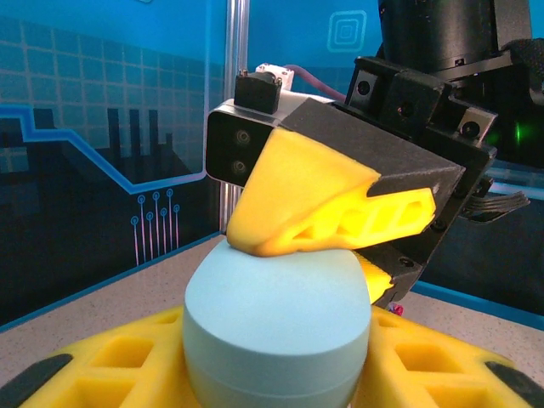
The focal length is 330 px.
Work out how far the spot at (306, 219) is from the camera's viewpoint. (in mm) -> 81 millimeters.
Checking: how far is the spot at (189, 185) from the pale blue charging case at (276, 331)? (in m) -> 0.729 meters.
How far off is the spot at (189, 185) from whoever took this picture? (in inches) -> 29.9 inches.
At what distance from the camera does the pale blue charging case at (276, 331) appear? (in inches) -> 2.3 inches.
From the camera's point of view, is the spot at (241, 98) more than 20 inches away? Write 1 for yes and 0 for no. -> 0
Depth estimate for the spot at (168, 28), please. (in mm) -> 625 millimeters.
